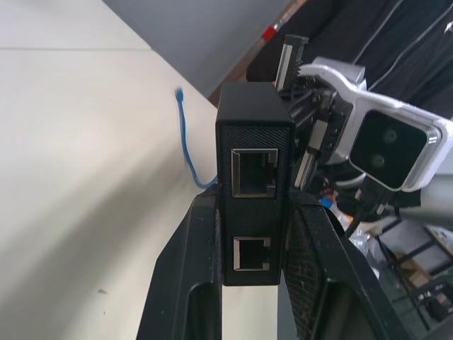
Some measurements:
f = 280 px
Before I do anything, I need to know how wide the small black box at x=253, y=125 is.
Roughly 2.0 cm
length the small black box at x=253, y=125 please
Roughly 7.6 cm
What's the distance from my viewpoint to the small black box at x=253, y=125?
Roughly 7.7 cm
